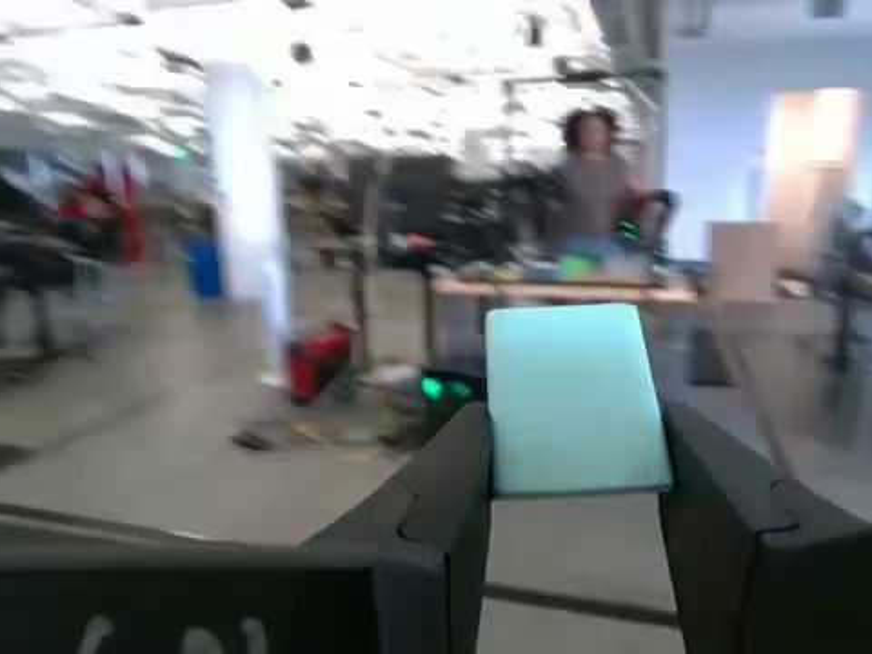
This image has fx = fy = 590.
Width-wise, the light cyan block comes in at 2.8cm.
